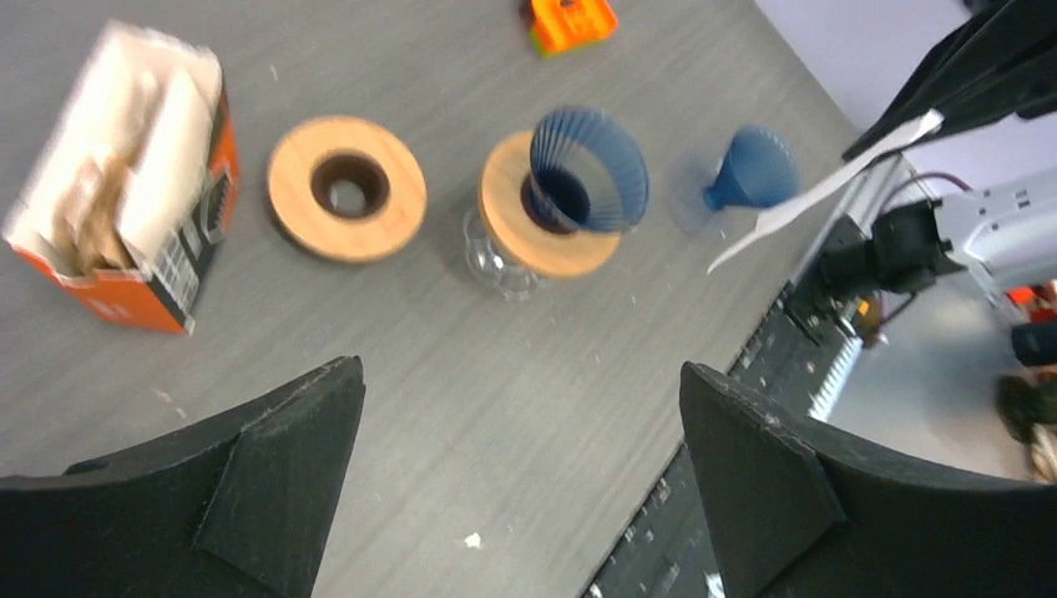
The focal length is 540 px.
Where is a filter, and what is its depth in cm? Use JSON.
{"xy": [588, 177], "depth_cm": 42.2}
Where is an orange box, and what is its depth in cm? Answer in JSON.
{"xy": [152, 77], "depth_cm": 29.3}
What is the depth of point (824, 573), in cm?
7.7
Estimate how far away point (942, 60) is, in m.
0.263
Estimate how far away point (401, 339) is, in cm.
43.7
